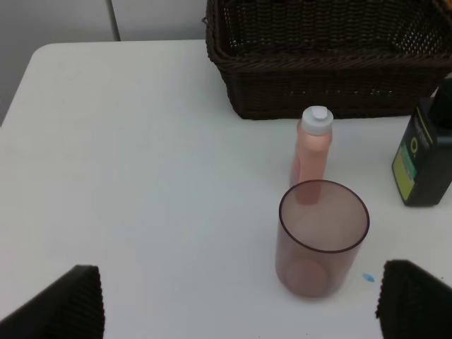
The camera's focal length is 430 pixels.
Is the target, the cup at column 322, row 236, left or right of where the fingers are? Return JSON.
Answer: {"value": "right"}
How far is the cup at column 322, row 236 beyond where the jaws currently end, along the gripper axis, in cm? Roughly is fine. Return JSON.
Answer: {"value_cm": 24}
